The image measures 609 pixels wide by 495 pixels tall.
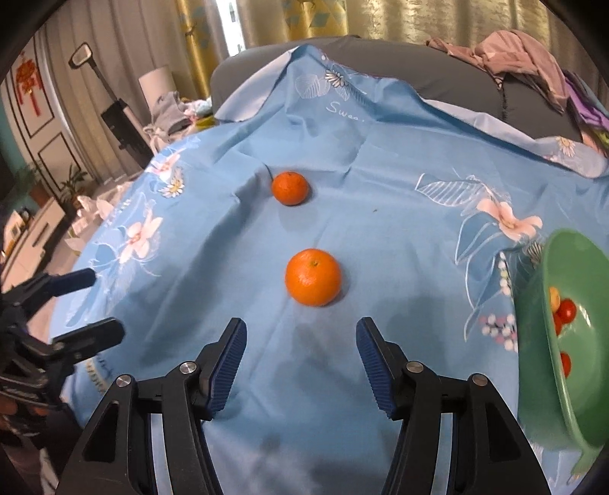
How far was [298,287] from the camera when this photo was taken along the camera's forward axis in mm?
172

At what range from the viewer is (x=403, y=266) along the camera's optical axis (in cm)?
20.6

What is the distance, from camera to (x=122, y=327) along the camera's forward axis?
0.112 m

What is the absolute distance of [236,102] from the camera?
488 mm

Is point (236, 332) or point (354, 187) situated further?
point (354, 187)

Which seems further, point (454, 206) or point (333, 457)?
point (454, 206)

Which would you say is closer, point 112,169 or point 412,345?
point 412,345

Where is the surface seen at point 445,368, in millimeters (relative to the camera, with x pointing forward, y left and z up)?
(140, -107, -81)

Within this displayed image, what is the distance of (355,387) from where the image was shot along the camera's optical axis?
0.484ft

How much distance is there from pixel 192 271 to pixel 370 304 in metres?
0.160

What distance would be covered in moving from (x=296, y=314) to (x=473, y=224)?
20.2 cm

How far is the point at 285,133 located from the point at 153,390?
44.9 cm

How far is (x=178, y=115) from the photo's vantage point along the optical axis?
0.529 m

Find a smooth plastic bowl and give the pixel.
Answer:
[533, 343]

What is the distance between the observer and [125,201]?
347mm

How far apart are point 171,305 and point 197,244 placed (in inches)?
2.65

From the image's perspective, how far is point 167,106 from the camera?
1.684 feet

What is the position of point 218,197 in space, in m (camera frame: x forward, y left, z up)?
(0.264, 0.102, 0.078)
